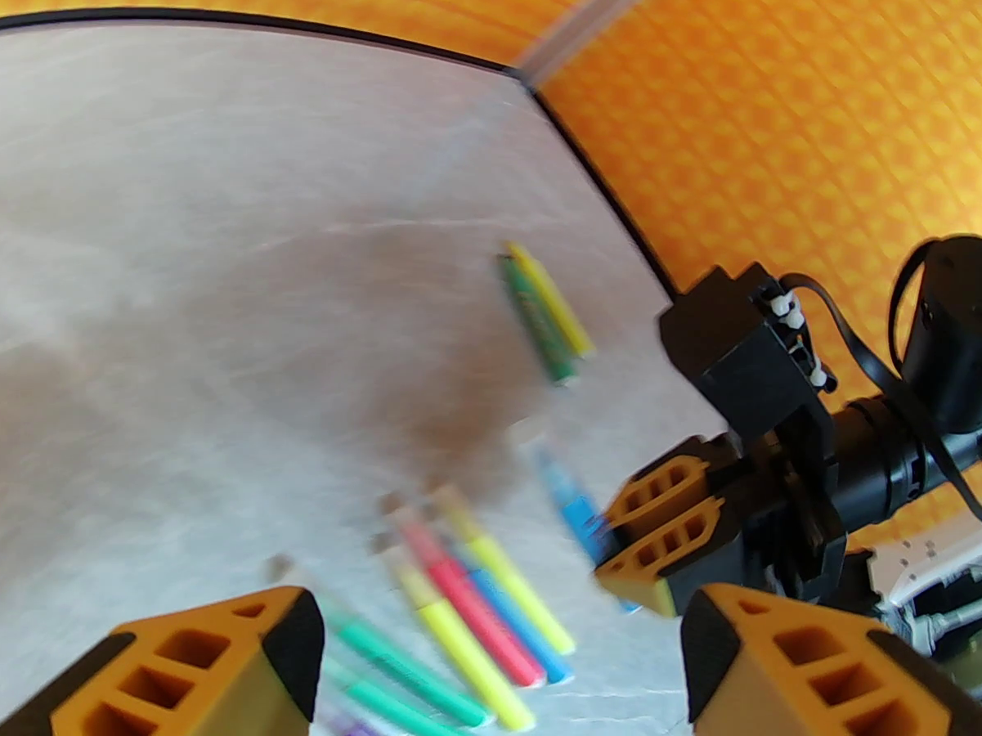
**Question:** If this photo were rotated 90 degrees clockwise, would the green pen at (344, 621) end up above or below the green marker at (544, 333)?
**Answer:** above

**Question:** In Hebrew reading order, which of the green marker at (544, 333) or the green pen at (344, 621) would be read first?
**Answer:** the green marker

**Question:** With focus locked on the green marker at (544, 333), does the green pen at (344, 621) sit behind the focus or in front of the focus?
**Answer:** in front of the focus

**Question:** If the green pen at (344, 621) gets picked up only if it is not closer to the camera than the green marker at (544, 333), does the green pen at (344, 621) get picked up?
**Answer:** no

